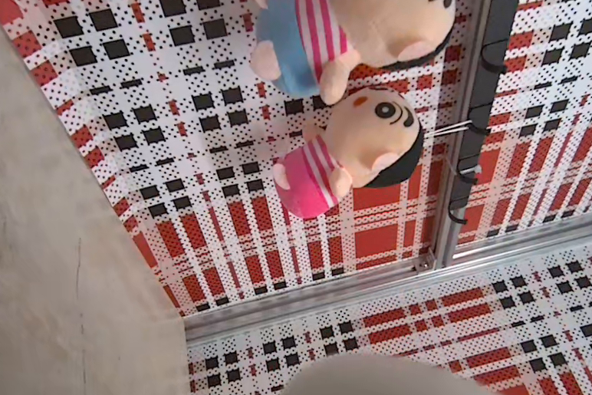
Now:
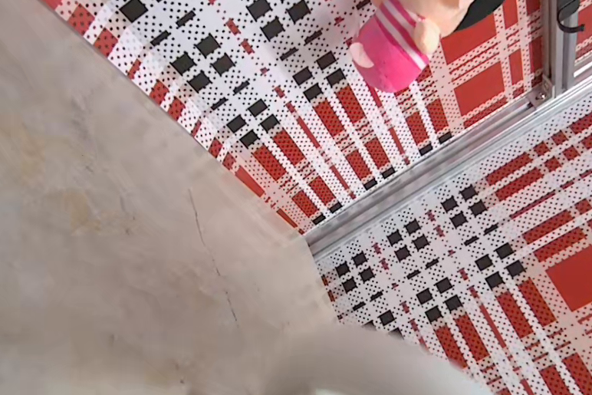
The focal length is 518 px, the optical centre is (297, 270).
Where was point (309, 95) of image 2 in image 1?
[226, 192]
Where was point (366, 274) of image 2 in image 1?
[233, 375]
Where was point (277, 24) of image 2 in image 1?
[215, 121]
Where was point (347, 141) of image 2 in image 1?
[250, 244]
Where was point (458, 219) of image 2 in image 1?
[331, 349]
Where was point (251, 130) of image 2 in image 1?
[162, 203]
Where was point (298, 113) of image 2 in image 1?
[212, 204]
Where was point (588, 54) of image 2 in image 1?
[467, 244]
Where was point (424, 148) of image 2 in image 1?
[317, 274]
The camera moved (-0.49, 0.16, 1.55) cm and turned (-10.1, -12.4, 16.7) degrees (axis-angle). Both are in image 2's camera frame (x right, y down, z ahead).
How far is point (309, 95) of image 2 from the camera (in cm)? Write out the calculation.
Same point in image 1: (226, 192)
Lens distortion: small, but non-square pixels can throw off triangulation
Estimated depth ~ 67.8 cm
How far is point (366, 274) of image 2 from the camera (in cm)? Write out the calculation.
Same point in image 1: (233, 375)
Lens distortion: small, but non-square pixels can throw off triangulation
Estimated depth ~ 87.9 cm
